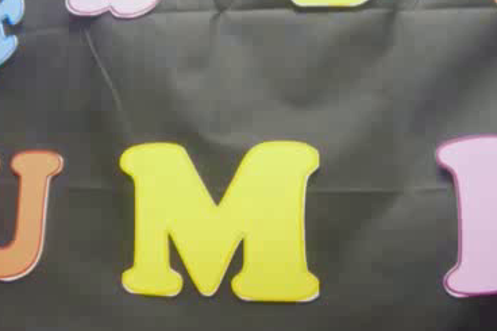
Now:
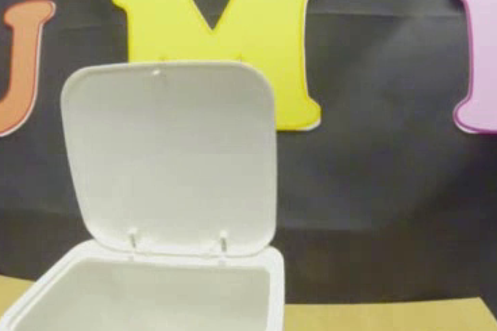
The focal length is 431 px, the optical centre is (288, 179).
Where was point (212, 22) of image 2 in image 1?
[216, 197]
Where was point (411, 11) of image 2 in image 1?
[403, 186]
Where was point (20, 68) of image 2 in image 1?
[27, 218]
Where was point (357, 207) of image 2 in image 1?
out of view
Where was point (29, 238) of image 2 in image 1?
out of view
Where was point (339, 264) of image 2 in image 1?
out of view
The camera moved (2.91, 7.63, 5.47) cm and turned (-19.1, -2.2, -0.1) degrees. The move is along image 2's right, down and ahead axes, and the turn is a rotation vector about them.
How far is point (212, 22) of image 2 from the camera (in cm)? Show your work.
In image 1: (216, 197)
Lens distortion: too large to triangulate
Depth by eye: about 64.8 cm
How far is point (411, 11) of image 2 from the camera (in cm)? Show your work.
In image 1: (403, 186)
Lens distortion: too large to triangulate
Depth by eye: about 60.9 cm
